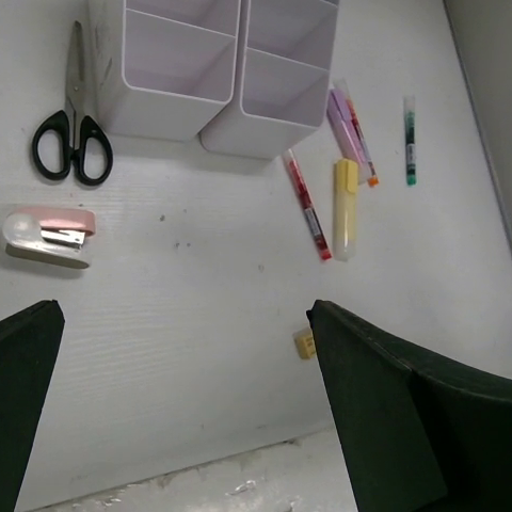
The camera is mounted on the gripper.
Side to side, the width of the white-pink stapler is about 39 mm.
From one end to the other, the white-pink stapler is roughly 57 mm.
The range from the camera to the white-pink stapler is 292 mm.
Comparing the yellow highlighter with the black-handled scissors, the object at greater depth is the yellow highlighter.
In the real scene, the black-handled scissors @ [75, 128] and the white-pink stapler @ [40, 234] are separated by 105 mm, point to point.
